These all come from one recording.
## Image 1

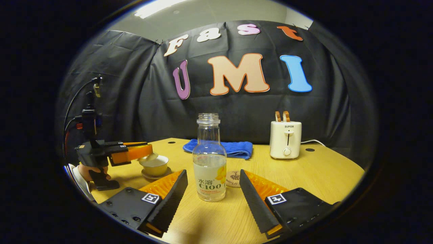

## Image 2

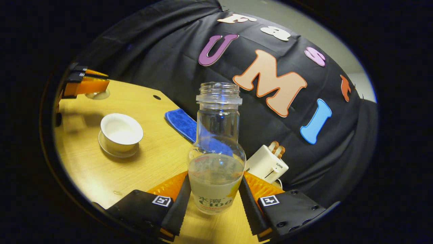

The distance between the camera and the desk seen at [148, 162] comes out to 7.4 inches.
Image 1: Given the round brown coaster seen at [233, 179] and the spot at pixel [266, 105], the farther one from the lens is the spot at pixel [266, 105].
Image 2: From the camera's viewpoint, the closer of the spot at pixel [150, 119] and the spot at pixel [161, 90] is the spot at pixel [150, 119].
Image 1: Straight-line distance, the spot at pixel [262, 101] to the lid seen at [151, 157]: 23.7 inches.
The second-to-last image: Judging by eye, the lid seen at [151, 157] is 9.7 inches from the camera.
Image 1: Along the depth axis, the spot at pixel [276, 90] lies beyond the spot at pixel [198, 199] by 14.1 inches.
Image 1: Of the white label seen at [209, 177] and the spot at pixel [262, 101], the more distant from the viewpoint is the spot at pixel [262, 101].
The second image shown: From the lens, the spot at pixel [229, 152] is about 3.4 inches away.
